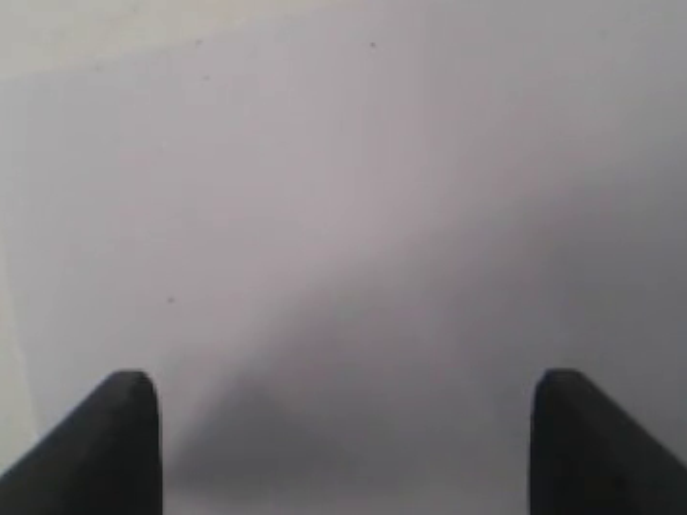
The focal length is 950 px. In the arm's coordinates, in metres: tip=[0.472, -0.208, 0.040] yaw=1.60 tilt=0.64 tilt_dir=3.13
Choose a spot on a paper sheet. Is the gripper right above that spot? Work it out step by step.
Paper sheet: at (533, 153)
Spot straight below the gripper: (342, 441)
Gap right in the picture ~ 0.029 m
Gap up in the picture ~ 0.042 m
Picture right, in the arm's axes = (cos(yaw), sin(yaw)) = (cos(1.60), sin(1.60)) = (-0.029, 1.000)
Picture up, in the arm's axes = (-sin(yaw), cos(yaw)) = (-1.000, -0.029)
Move = gap right * picture right + gap up * picture up = 0.029 * (-0.029, 1.000) + 0.042 * (-1.000, -0.029) = (-0.043, 0.028) m
New position = tip + move = (0.472, -0.208) + (-0.043, 0.028) = (0.429, -0.180) m
Length of the move = sqrt((-0.043)**2 + 0.028**2) = 0.051 m
Lined up (within 0.02 m)? 0.051 >= 0.02, so no
